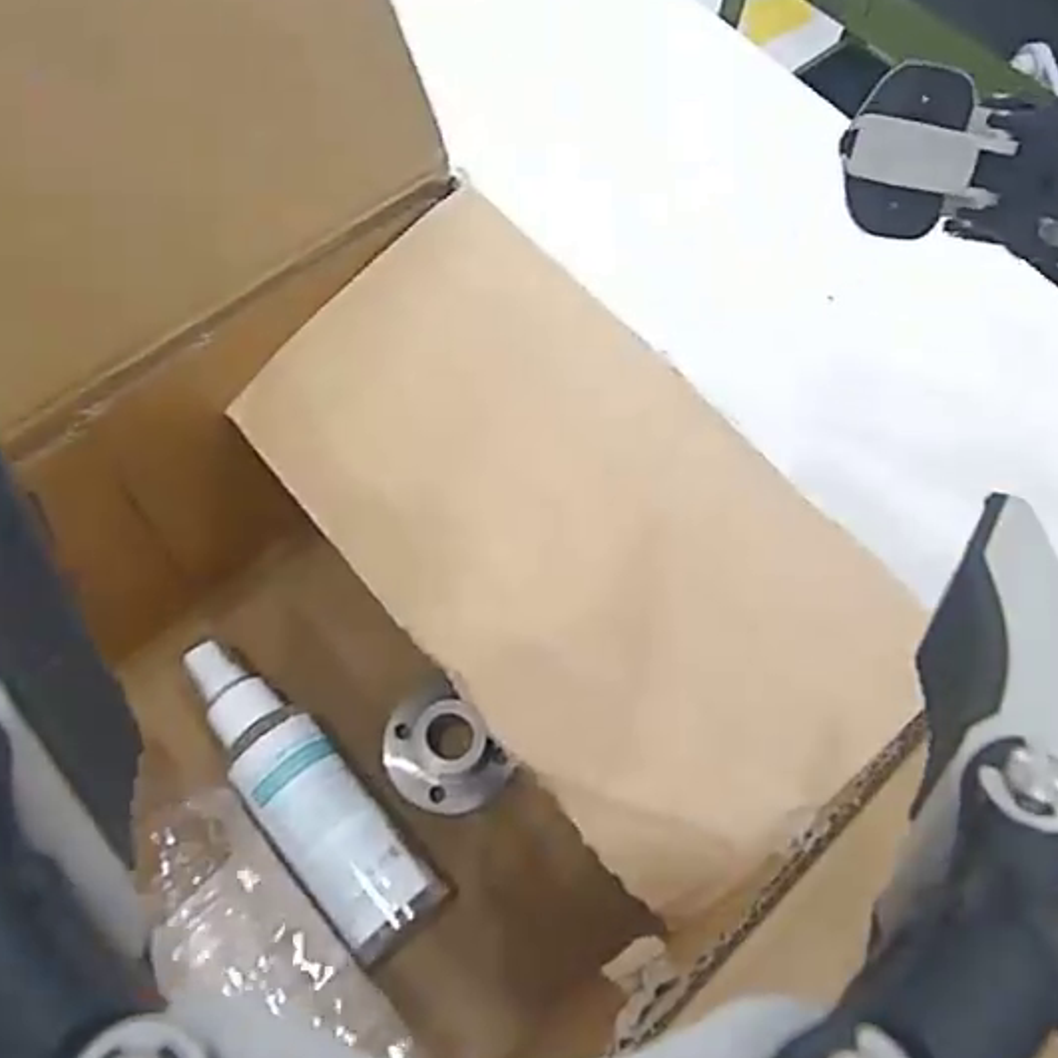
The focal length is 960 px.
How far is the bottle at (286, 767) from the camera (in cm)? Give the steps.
True size ≈ 14.4 cm
Opposite edges: (195, 644), (407, 931)
Size in the image = √((407 - 195)² + (931 - 644)²) = 357 px
Depth = focal length · true size / size in the image = 960 · 14.4 / 357 = 38.7 cm
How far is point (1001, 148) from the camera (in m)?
0.298
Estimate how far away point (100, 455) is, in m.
0.320
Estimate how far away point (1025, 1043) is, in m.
0.064
